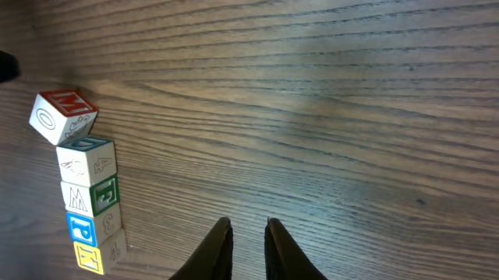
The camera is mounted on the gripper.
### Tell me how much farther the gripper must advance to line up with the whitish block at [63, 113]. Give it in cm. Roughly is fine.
11 cm.

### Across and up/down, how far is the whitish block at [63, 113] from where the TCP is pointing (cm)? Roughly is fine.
Left 14 cm, up 1 cm.

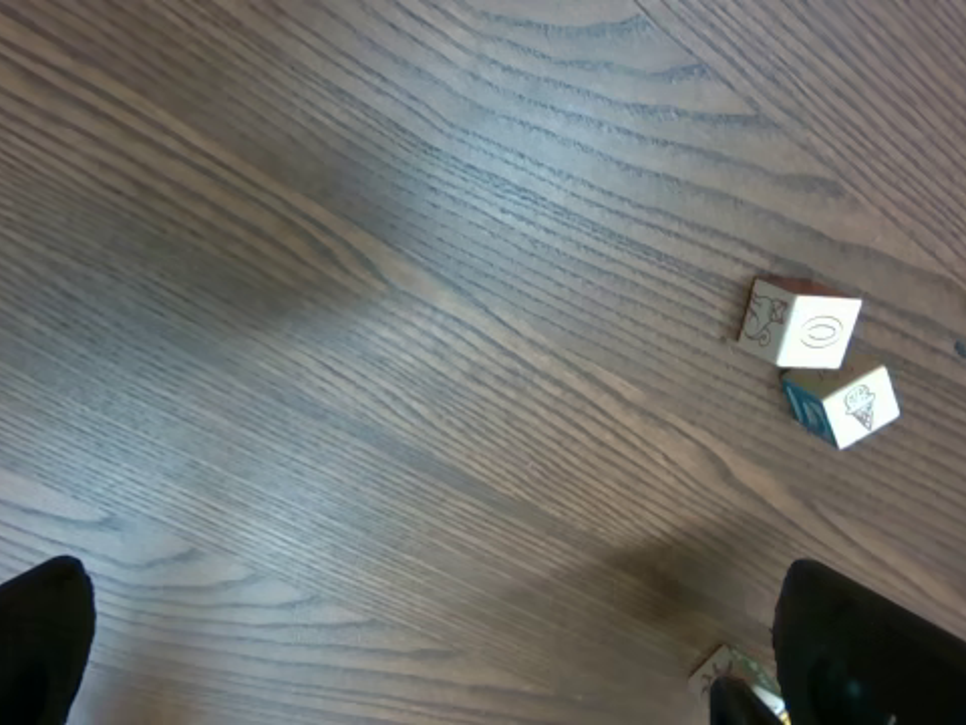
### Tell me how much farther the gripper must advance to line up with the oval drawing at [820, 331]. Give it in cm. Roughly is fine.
17 cm.

